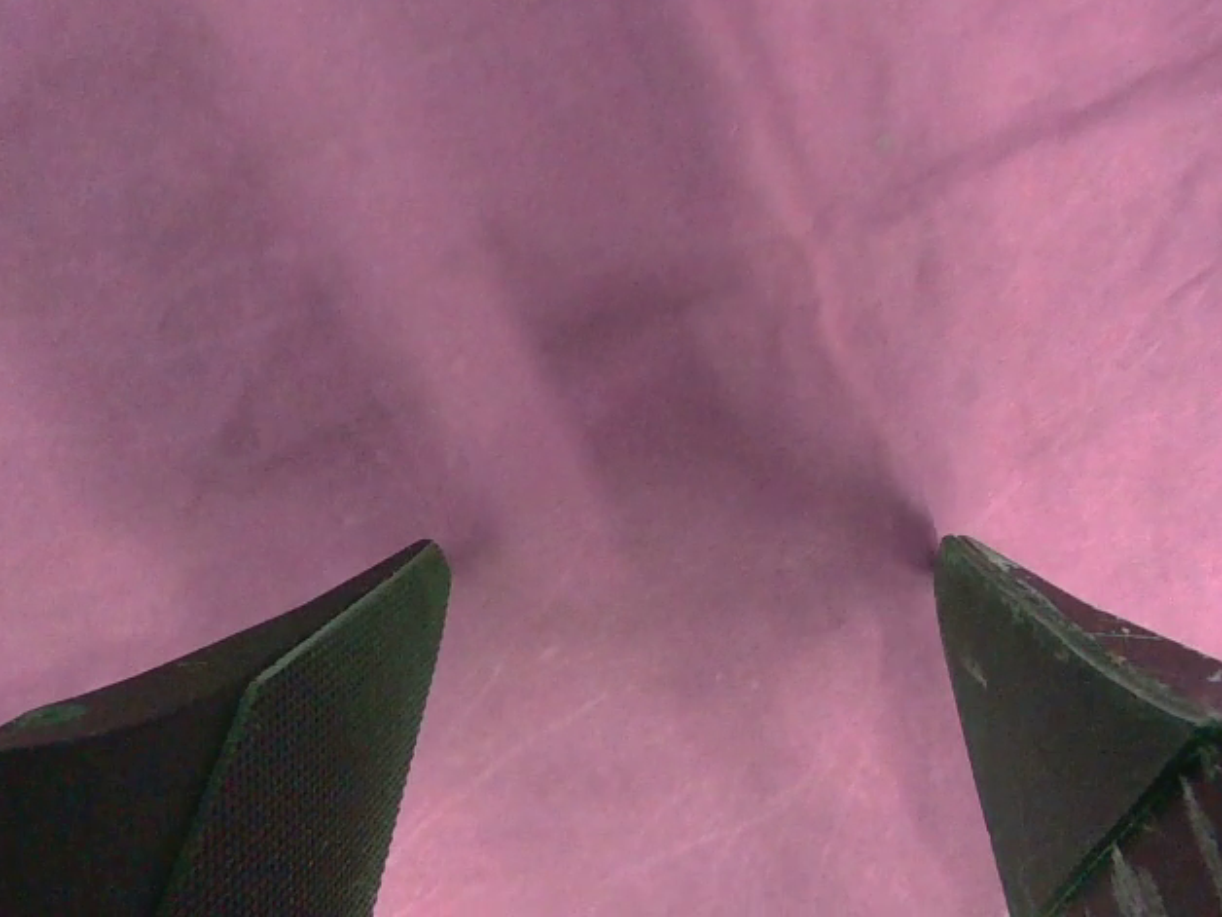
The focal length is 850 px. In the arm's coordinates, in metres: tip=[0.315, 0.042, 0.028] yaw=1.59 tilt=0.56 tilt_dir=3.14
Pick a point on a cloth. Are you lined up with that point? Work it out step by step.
Cloth: pixel (680, 293)
Where the gripper would land: (682, 527)
Offset right in the image ≈ 0.000 m
Offset up in the image ≈ 0.045 m
Image right, in the arm's axes = (cos(yaw), sin(yaw)) = (cos(1.59), sin(1.59)) = (-0.019, 1.000)
Image up, in the arm's axes = (-sin(yaw), cos(yaw)) = (-1.000, -0.019)
Move = offset right × image right + offset up × image up = 0.000 × (-0.019, 1.000) + 0.045 × (-1.000, -0.019) = (-0.045, -0.001) m
New position = tip + move = (0.315, 0.042) + (-0.045, -0.001) = (0.270, 0.041) m
Distance to move = √((-0.045)² + (-0.001)²) = 0.045 m
Lined up (within 0.02 m)? 0.045 ≥ 0.02, so no
